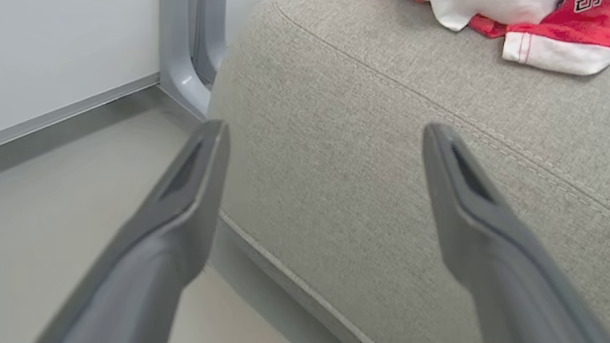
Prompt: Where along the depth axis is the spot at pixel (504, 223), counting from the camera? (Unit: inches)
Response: 3.2

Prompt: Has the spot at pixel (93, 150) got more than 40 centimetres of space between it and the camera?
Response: yep

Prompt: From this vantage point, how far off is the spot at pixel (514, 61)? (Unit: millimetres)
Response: 344

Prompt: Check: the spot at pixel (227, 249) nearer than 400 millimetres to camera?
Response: nope

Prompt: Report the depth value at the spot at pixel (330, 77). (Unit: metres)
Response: 0.363

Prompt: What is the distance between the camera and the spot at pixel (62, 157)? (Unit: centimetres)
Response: 66.7

